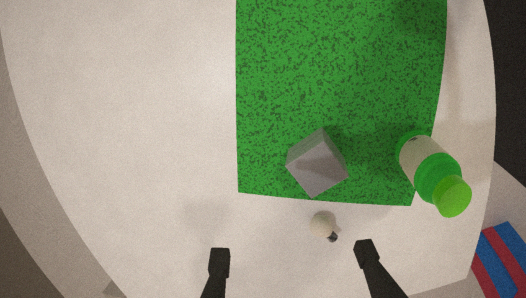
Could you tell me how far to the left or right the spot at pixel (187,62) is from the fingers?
8.9 cm left
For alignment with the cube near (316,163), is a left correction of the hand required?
no
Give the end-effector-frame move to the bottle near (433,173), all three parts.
11.3 cm right, 1.9 cm up, 4.1 cm forward
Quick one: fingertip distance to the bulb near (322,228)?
approx. 13.9 cm
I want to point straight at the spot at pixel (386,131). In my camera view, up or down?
up
